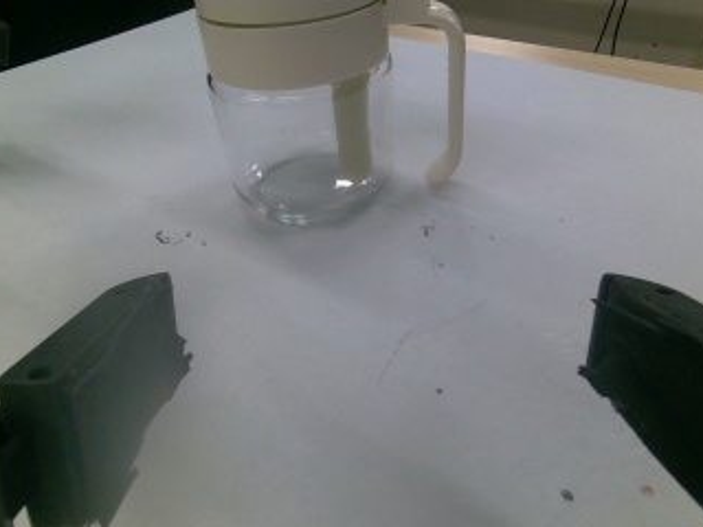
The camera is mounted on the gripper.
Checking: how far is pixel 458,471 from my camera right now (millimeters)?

141

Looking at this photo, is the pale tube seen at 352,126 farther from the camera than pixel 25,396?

yes

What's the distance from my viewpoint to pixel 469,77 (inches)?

14.0

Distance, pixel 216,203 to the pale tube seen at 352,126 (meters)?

0.091

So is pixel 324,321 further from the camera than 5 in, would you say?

yes

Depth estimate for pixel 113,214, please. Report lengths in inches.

10.0

